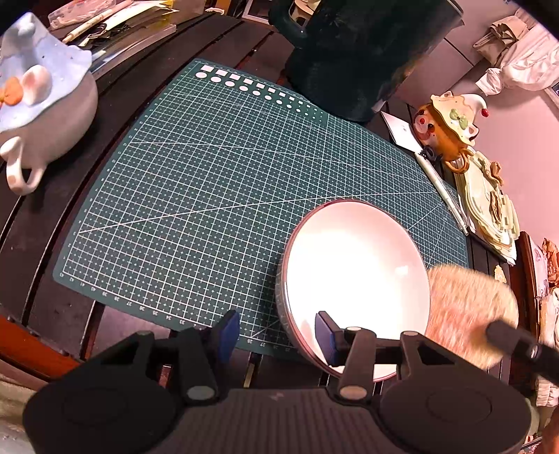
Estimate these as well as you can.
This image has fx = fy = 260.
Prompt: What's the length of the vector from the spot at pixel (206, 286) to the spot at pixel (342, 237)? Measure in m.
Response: About 0.10 m

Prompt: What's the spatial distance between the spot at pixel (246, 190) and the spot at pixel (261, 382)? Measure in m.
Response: About 0.15 m

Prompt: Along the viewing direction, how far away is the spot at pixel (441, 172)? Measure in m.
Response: About 0.36 m

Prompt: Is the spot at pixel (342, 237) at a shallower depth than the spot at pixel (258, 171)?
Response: Yes

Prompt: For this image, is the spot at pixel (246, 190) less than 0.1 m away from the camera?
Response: No

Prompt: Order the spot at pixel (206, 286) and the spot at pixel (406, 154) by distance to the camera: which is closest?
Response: The spot at pixel (206, 286)

